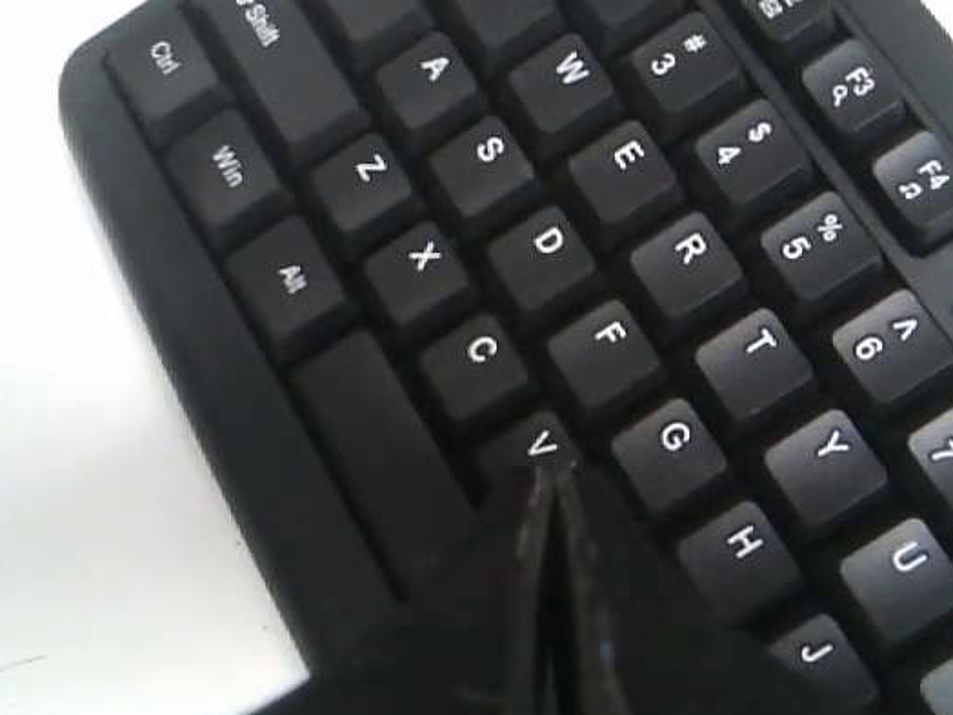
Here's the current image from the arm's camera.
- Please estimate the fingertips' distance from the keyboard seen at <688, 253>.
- 56 mm
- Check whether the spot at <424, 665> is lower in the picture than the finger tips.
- yes
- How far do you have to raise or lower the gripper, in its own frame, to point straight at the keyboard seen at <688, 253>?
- up 34 mm
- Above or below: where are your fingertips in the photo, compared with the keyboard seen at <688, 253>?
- below
